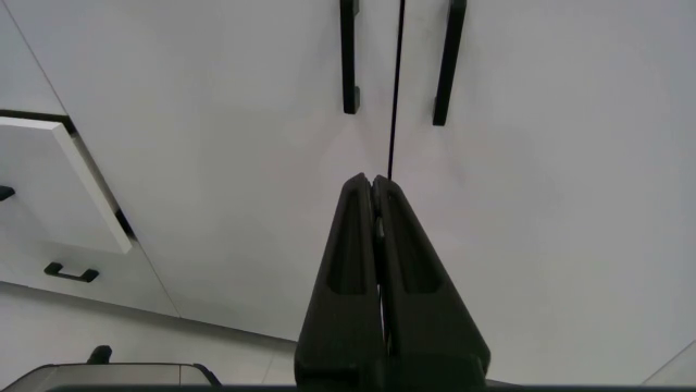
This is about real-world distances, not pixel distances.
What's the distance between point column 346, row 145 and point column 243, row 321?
Approx. 43.5 centimetres.
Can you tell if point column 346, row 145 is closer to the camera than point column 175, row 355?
Yes.
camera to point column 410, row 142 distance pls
Approx. 33.0 centimetres.
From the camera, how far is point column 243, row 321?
Approx. 63.4 centimetres.
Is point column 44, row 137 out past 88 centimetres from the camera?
No.
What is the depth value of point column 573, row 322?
Approx. 44.3 centimetres.
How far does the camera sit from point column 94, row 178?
Approx. 47.5 centimetres.
